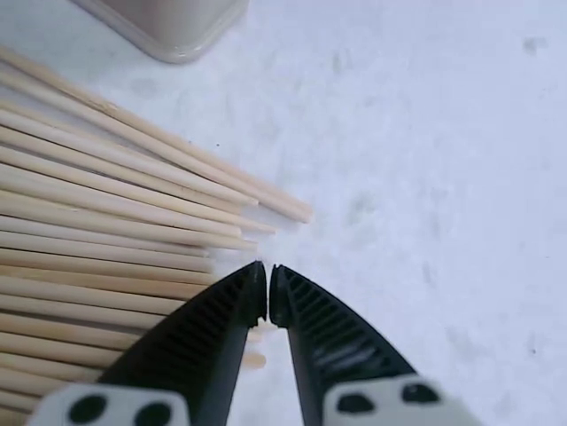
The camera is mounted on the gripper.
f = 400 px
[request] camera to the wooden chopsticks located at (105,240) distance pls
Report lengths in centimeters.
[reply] 16.4
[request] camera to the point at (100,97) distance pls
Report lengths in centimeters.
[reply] 18.0
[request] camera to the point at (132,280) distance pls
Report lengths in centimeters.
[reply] 16.2
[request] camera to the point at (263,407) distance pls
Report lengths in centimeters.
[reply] 16.3
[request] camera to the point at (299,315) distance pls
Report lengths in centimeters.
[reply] 10.5
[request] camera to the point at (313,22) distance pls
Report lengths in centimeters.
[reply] 23.2
